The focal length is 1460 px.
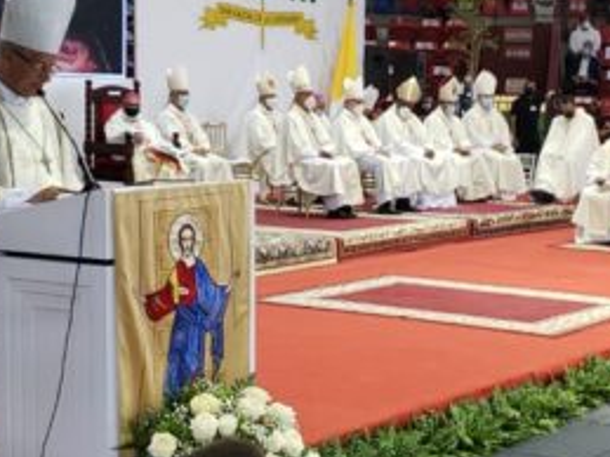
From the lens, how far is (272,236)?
10.3 metres

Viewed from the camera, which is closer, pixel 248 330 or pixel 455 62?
pixel 248 330

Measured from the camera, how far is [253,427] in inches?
137

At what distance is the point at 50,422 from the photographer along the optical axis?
355cm

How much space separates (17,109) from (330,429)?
1.72m

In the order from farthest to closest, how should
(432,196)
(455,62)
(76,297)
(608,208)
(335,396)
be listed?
(455,62) > (432,196) > (608,208) > (335,396) > (76,297)

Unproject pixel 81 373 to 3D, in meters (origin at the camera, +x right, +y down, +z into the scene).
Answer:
(-0.51, 0.34, 3.46)

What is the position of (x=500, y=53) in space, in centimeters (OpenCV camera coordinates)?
(287, -258, 2129)

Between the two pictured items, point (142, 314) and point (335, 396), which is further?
point (335, 396)

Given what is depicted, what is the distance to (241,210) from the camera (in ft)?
12.6

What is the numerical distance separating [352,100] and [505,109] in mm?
3971

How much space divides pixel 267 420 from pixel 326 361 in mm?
2894

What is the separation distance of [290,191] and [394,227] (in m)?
2.41

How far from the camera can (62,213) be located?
3.47m

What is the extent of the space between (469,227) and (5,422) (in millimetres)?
8933

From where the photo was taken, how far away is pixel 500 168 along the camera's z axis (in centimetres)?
1509

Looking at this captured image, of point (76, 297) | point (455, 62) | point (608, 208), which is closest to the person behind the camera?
point (76, 297)

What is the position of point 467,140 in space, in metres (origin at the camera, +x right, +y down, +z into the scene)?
(1.68, -0.91, 15.00)

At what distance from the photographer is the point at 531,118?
59.3ft

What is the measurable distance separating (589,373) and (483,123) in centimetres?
906

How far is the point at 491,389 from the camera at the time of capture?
5961 mm

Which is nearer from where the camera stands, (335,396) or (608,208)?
(335,396)

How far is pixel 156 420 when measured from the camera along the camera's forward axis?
11.4 ft
